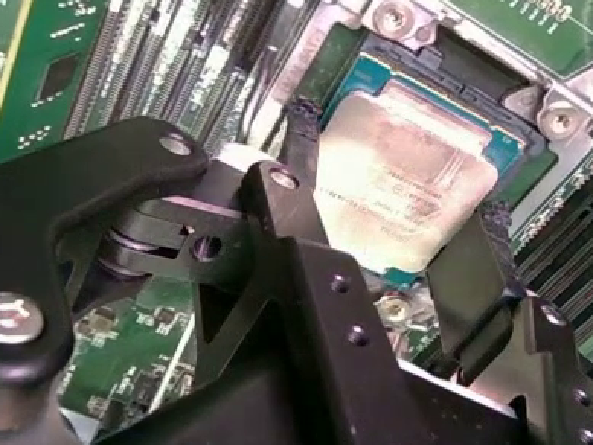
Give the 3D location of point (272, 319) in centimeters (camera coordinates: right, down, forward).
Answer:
(-0.3, 1.4, 8.9)

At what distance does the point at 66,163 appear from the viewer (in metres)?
0.09

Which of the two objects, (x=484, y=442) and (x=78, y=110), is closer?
(x=484, y=442)

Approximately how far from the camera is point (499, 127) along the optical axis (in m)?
0.14

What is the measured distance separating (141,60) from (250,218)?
0.192ft

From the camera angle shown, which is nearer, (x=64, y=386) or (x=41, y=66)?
(x=41, y=66)

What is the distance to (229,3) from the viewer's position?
133 millimetres

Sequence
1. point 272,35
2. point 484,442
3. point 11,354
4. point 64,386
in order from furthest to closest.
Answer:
point 64,386, point 272,35, point 484,442, point 11,354

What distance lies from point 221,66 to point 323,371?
3.60 inches

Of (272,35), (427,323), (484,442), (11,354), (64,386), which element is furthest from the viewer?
(64,386)

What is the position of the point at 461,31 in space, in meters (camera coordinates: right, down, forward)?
(0.035, -0.041, 0.127)

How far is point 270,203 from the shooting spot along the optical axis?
0.10m

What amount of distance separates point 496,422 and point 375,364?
25 millimetres

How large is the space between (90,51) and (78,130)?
23 millimetres

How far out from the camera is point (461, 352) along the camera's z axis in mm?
130

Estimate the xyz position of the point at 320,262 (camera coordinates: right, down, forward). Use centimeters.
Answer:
(0.4, 0.6, 8.6)

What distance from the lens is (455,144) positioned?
0.456ft

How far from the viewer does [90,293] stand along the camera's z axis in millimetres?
98

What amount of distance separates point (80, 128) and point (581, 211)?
0.13 meters

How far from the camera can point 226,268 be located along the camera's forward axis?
10.9cm

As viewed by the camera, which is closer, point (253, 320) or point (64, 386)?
point (253, 320)

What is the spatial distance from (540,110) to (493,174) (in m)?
0.02

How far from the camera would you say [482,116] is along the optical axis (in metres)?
0.14
